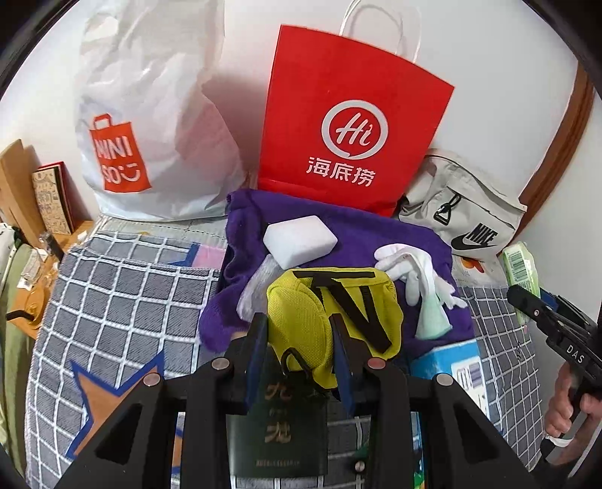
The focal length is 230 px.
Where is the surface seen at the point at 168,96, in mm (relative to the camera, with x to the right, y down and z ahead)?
(-116, -149, 144)

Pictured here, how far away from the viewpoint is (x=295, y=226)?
0.277 m

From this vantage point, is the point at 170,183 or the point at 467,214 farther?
the point at 467,214

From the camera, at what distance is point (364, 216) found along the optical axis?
34.1 centimetres

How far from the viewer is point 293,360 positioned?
0.109 meters

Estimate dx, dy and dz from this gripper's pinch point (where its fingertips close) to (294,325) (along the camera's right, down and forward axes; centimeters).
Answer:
(-0.1, -0.4, -2.2)

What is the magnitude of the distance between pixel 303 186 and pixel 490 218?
0.365m

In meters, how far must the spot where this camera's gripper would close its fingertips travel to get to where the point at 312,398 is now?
0.072

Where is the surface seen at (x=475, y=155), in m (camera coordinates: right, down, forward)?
(0.396, -0.237, 0.359)

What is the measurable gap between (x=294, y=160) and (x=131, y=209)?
238 millimetres

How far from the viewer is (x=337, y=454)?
16.9cm

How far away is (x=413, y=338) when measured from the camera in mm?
237

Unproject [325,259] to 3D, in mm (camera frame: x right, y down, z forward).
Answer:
(38, -3, 308)

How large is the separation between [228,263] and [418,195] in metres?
0.322

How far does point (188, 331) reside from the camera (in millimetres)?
215

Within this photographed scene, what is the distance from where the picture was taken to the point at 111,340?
0.184 meters

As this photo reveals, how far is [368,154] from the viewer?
0.896ft

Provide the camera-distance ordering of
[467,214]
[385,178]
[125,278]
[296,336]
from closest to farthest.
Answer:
[296,336]
[125,278]
[385,178]
[467,214]

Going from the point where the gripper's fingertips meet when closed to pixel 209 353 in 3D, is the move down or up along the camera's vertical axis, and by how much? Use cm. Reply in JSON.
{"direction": "down", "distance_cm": 5.7}

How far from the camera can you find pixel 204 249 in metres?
0.283

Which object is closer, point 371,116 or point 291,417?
point 291,417

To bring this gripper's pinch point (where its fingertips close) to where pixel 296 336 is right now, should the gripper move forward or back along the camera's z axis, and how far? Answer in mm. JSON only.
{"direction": "back", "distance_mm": 23}

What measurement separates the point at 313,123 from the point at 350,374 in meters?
0.270

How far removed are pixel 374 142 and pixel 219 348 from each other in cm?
30.0

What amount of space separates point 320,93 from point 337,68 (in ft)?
0.126

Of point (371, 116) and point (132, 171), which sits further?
point (371, 116)

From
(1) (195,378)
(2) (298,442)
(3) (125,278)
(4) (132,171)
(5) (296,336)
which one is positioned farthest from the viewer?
(3) (125,278)
